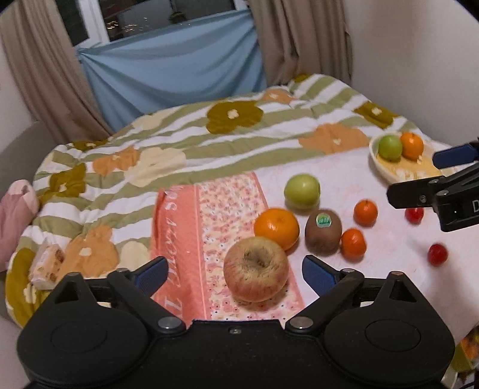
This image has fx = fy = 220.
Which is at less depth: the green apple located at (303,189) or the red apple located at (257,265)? red apple
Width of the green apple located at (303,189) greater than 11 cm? no
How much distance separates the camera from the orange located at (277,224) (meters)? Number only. 0.274
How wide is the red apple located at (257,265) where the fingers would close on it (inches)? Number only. 2.7
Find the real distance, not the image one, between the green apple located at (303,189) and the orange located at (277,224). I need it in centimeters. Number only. 7.4
